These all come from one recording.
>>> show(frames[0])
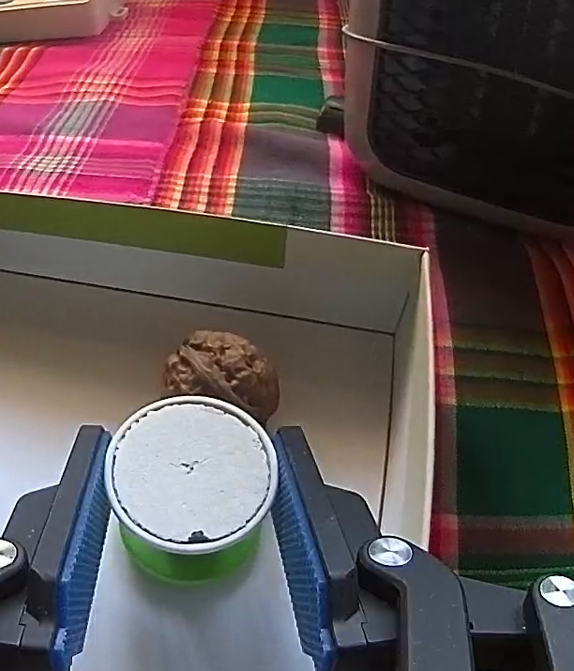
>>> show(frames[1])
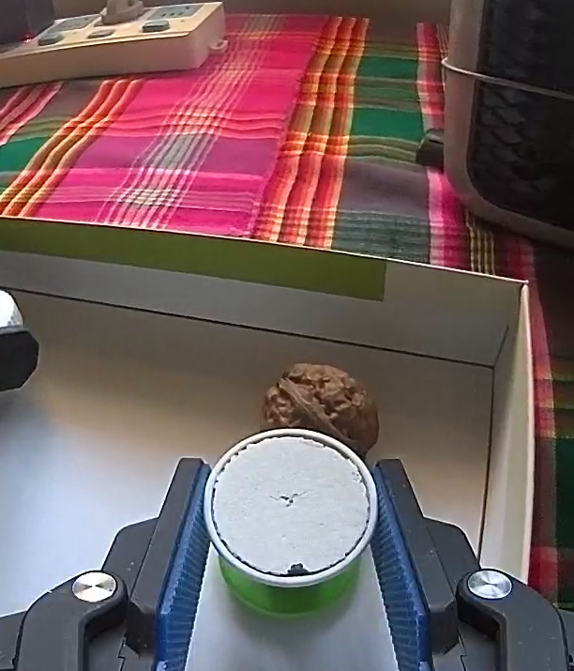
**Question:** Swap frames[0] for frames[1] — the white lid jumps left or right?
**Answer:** right

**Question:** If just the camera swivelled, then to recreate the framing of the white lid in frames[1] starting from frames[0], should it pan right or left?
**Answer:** left

